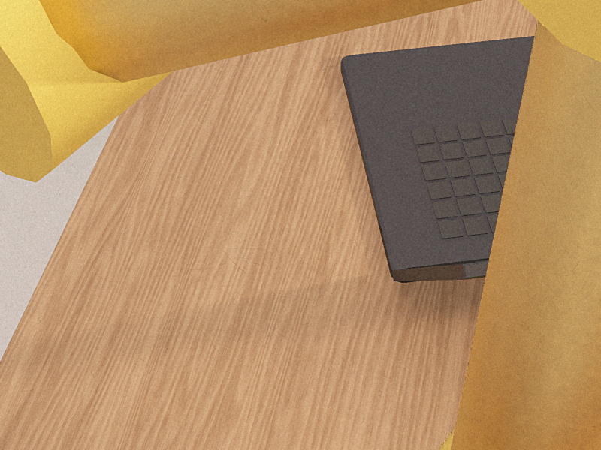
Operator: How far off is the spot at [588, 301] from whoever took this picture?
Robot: 28.2 centimetres
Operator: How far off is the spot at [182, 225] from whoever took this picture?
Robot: 76.5 centimetres
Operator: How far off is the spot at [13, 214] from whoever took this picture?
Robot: 157.5 centimetres
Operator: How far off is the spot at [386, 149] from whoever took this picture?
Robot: 79.6 centimetres
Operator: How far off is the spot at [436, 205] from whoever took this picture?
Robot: 75.9 centimetres
